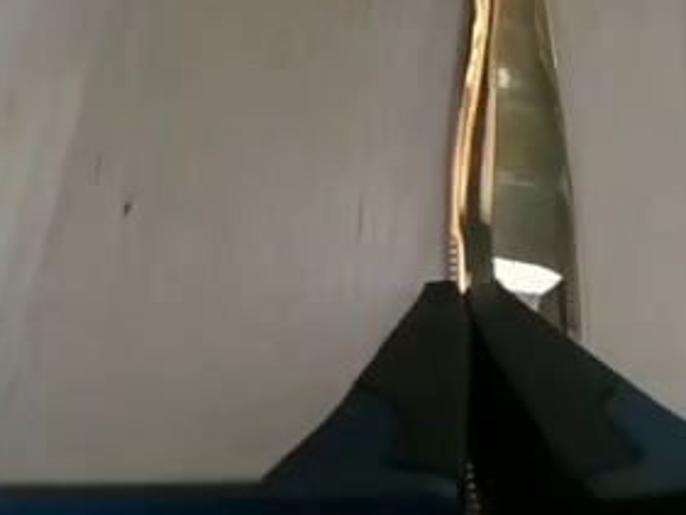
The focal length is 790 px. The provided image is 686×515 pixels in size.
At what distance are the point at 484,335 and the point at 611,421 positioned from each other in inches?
0.86

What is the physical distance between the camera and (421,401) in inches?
2.88

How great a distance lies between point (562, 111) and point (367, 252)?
3.6 cm

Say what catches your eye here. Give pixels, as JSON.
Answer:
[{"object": "knife", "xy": [506, 123]}]

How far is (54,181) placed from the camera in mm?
115

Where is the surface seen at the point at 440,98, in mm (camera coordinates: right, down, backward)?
(15, -24, -119)

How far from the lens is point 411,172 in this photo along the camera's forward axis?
0.380 feet

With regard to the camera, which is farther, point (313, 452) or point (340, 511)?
point (313, 452)

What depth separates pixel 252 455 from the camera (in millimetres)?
106

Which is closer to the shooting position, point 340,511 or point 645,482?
point 340,511

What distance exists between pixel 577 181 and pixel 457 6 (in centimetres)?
3.4

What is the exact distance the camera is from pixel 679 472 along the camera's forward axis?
0.061 m

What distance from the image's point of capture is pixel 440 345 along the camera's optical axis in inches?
3.38

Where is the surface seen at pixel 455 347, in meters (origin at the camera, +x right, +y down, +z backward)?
(0.012, 0.010, -0.086)

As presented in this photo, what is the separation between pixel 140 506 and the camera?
3.7cm

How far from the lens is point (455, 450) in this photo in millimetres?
66

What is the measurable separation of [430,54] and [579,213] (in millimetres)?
33
